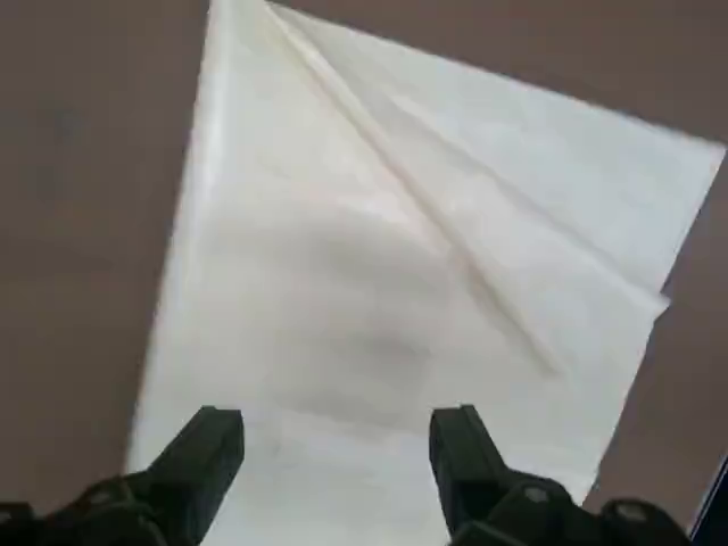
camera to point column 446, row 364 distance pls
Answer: Around 41.9 centimetres.
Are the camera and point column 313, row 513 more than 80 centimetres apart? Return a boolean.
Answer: False
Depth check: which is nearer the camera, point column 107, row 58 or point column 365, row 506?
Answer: Point column 107, row 58.
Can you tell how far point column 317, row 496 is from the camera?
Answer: Around 44.5 centimetres.
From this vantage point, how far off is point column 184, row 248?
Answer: Around 38.8 centimetres.
